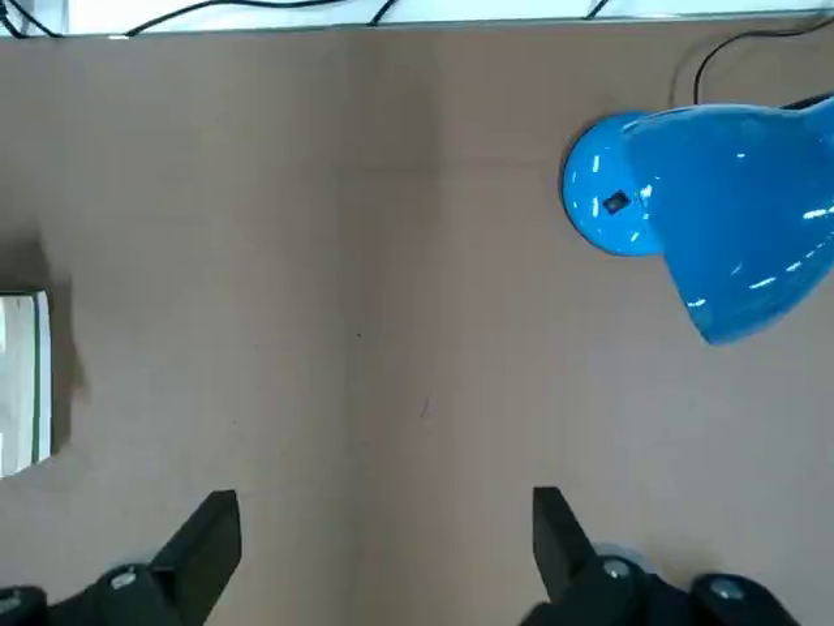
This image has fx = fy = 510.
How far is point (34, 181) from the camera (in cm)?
50.0
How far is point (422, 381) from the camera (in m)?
0.508
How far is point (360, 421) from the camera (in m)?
0.511
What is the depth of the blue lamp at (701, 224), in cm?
20.5
